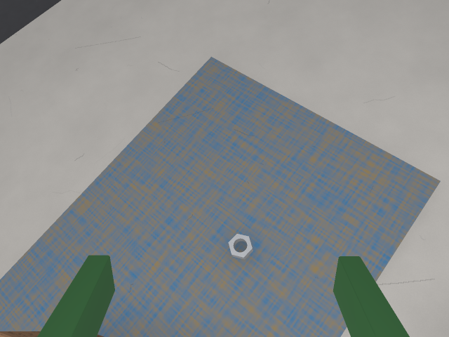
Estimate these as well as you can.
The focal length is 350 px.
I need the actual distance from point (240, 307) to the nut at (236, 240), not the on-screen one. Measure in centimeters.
around 4.7 cm

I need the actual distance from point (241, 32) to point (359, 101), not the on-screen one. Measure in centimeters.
around 14.0 cm

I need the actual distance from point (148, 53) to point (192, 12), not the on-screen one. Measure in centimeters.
around 6.9 cm

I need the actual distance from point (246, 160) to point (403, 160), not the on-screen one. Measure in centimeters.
around 12.4 cm

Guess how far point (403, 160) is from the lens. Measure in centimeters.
around 27.8 cm

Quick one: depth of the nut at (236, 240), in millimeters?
around 264 mm

